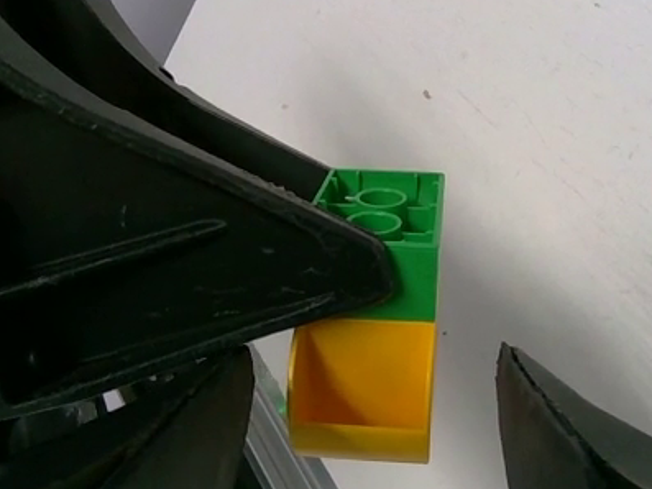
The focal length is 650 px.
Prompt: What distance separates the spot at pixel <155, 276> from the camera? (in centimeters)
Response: Approx. 13.7 centimeters

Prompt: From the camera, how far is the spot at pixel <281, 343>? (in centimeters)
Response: Approx. 43.7 centimeters

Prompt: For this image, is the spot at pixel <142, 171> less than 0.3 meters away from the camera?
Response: Yes

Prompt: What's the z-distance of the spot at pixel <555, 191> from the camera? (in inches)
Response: Approx. 12.0 inches

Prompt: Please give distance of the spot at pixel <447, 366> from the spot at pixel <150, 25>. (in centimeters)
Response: Approx. 41.0 centimeters

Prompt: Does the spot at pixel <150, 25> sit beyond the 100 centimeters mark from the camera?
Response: No

